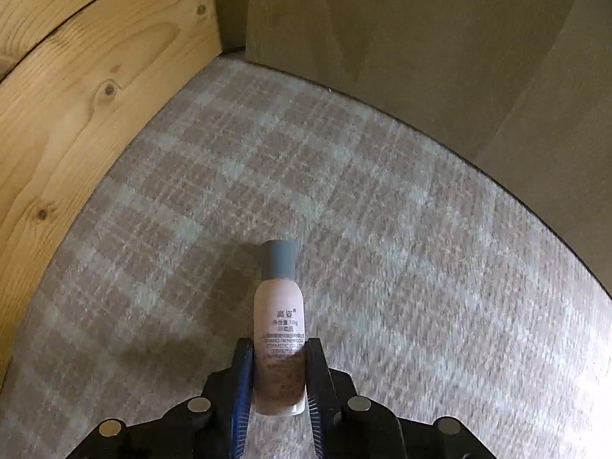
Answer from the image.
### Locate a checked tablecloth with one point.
(357, 194)

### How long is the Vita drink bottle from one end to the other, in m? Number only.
not found

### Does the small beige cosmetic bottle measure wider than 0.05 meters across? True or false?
false

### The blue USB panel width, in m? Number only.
not in the image

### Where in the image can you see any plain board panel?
(429, 39)

